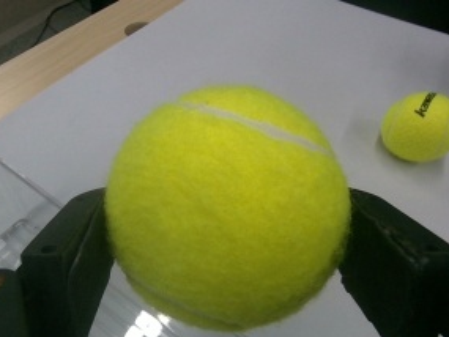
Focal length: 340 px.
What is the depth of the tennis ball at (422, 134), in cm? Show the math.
Physical size: about 6.3 cm
Edges: (422, 93), (422, 161)
Size in the image = 161 - 93 = 68 px
Distance = focal length * physical size / size in the image = 340 * 6.3 / 68 = 31.5 cm
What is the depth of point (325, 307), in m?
0.254
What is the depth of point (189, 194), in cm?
7.4
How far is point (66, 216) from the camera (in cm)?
8.4
